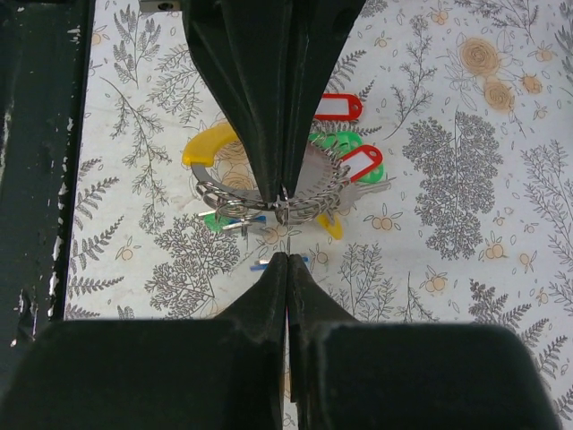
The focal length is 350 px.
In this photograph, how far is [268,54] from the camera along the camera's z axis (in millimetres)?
108

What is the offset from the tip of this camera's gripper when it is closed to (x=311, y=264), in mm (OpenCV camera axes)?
(16, 15, 109)

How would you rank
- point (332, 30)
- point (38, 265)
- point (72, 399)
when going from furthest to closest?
point (38, 265) > point (332, 30) > point (72, 399)

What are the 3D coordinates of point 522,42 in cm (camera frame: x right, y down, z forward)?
(22.0, -16.7, 32.7)

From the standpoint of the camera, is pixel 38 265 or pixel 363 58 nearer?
pixel 38 265

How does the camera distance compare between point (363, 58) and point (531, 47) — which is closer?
point (363, 58)

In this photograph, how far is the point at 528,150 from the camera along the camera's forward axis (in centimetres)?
30.4

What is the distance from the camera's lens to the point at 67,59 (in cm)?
26.6

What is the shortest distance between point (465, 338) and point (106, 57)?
31.7 cm

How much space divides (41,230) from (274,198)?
0.607 feet

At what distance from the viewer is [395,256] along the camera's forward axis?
0.268 m

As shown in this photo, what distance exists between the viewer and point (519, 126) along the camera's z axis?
0.307 meters

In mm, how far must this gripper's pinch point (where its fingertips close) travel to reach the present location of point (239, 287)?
110

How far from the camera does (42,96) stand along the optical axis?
25.7 cm

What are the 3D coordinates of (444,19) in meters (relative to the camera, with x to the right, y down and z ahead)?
(0.143, -0.185, 0.321)

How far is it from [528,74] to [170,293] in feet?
1.193

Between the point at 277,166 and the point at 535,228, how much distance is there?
0.258 meters

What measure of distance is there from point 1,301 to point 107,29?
0.706 feet

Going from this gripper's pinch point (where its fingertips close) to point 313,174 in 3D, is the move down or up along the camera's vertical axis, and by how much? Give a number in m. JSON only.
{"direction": "up", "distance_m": 0.043}

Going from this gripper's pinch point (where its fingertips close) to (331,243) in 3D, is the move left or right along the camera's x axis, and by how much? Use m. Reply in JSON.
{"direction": "right", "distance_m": 0.032}

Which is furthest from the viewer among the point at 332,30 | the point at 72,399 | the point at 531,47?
the point at 531,47

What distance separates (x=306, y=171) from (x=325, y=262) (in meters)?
0.092

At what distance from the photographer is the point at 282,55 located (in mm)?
110

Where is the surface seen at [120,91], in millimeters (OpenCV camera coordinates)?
(-130, -98, 267)

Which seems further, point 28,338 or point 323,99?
point 323,99

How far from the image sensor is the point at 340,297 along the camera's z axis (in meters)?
0.257

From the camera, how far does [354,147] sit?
27.4 cm
